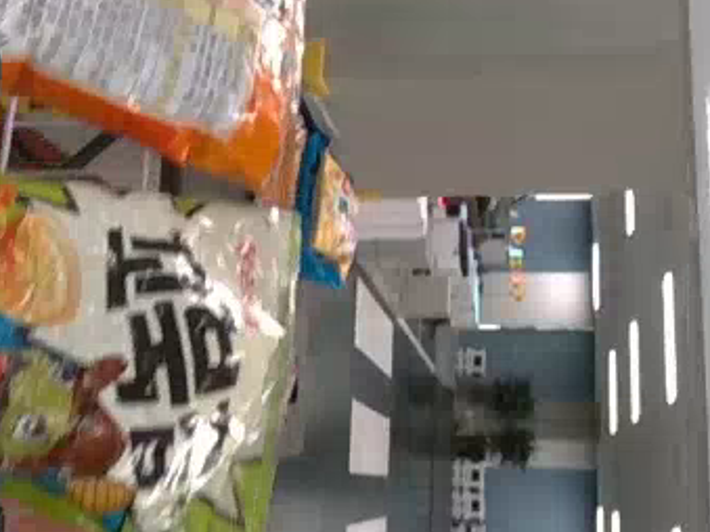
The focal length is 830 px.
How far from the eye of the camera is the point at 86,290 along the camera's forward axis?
12.11 inches

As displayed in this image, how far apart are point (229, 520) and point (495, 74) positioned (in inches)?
59.34

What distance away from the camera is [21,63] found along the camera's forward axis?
31.8cm

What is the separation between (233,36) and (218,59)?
14mm

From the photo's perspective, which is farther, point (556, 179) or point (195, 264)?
point (556, 179)

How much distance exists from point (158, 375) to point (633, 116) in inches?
68.90

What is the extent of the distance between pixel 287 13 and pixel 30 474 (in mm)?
237

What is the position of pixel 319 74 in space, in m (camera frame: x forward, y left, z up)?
(1.712, 0.074, 0.395)

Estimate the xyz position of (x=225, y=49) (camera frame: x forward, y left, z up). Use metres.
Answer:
(0.363, 0.057, 0.095)

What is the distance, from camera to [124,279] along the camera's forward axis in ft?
1.043

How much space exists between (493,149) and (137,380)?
184.4 centimetres

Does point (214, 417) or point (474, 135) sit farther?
point (474, 135)

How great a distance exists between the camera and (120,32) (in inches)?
13.16

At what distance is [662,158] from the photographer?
2077 millimetres

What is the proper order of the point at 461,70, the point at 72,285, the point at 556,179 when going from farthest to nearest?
the point at 556,179 > the point at 461,70 > the point at 72,285

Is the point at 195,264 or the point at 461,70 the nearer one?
the point at 195,264

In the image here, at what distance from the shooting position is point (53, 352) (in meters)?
0.294

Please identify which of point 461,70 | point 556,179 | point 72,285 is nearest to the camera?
point 72,285

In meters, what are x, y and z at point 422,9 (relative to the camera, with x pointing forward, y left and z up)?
(1.720, -0.137, 0.529)

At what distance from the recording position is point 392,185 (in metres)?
2.325

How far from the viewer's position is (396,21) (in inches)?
68.07

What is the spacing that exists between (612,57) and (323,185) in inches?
24.92

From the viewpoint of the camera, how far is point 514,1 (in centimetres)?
168.4
